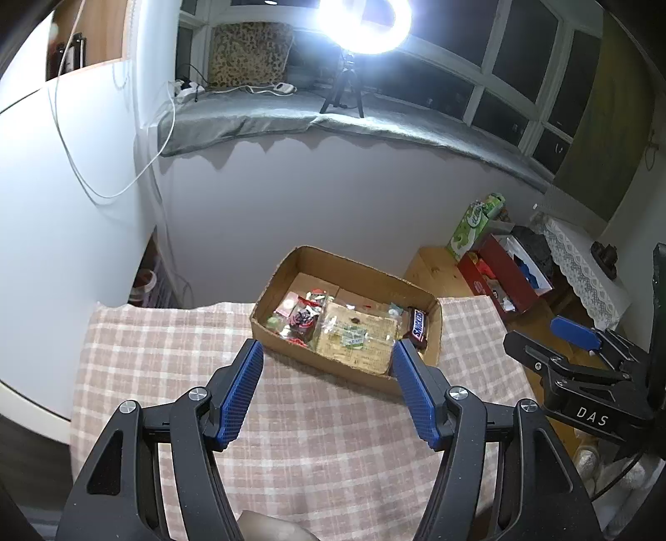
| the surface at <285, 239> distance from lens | 83.9 centimeters |
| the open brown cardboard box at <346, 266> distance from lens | 42.3 centimeters |
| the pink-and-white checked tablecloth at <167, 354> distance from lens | 31.2 centimeters |
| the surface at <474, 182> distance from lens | 78.0 centimeters |
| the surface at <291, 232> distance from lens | 81.8 centimeters |
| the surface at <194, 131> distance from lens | 49.4 centimeters |
